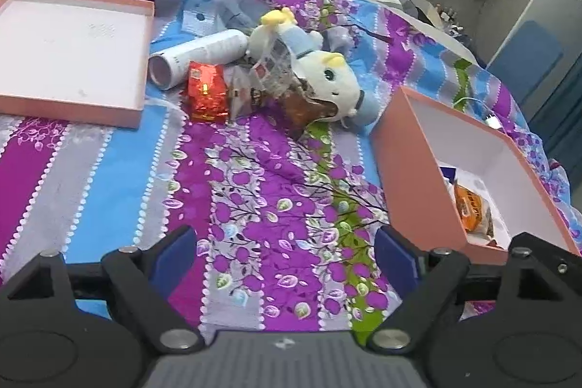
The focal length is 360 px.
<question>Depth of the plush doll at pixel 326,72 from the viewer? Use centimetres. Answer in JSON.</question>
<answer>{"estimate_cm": 57.7}</answer>
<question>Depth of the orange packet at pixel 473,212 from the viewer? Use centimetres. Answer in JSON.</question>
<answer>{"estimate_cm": 54.1}</answer>
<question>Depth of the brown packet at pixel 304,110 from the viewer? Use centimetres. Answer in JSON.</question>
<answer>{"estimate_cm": 53.3}</answer>
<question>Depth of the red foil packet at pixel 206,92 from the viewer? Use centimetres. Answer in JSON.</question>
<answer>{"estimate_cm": 51.3}</answer>
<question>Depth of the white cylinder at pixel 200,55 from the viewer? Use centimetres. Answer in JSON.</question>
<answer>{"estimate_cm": 55.0}</answer>
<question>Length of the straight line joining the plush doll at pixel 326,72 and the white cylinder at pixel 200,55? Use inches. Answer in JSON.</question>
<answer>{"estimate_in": 8.0}</answer>
